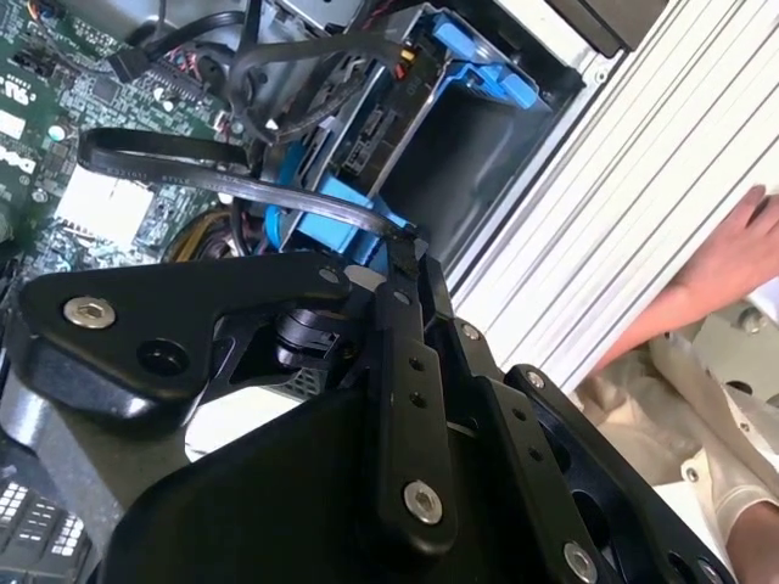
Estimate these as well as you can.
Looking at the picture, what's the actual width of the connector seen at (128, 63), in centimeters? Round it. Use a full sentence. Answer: The connector seen at (128, 63) measures 2 cm across.
